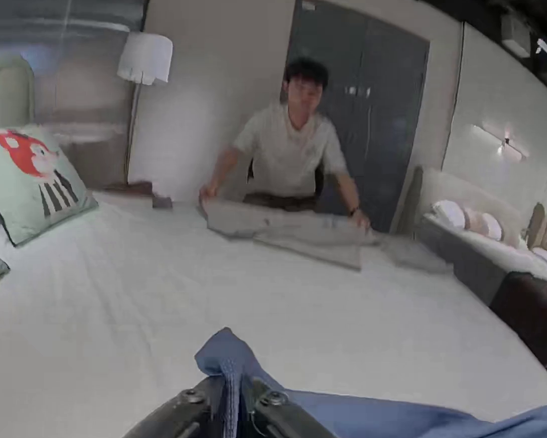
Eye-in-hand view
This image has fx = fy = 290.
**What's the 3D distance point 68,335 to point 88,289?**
They're about 0.14 m apart.

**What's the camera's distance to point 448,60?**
Depth: 2.53 m.

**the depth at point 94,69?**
1.60 m or so.

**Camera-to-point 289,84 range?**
Somewhere near 1.30 m.

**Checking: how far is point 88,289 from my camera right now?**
Approximately 0.47 m.

